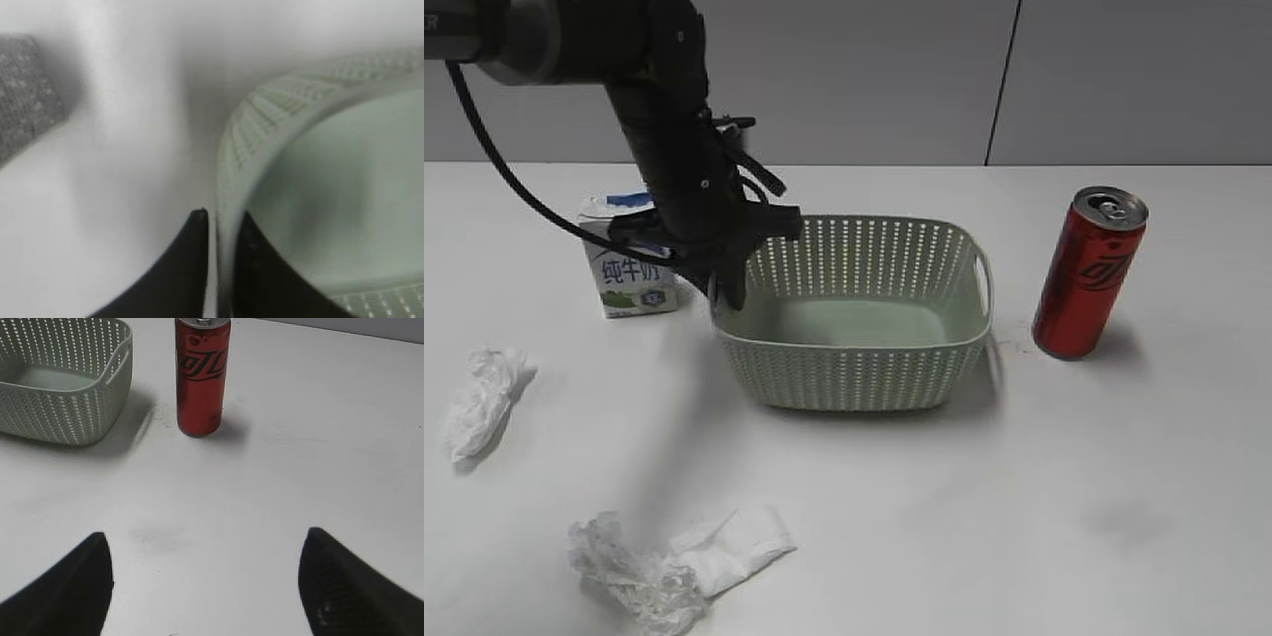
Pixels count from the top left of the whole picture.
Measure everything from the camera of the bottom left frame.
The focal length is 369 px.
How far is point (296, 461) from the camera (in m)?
0.426
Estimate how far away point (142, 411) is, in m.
0.468
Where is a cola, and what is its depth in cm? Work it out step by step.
Location: (202, 375)
Edge pixels: (176, 376), (225, 376)
Size in pixels = 225 − 176 = 49 px
Real size ≈ 5.2 cm
Distance = focal length × real size / size in pixels = 369 × 5.2 / 49 = 39.2 cm
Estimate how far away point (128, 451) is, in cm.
42.4
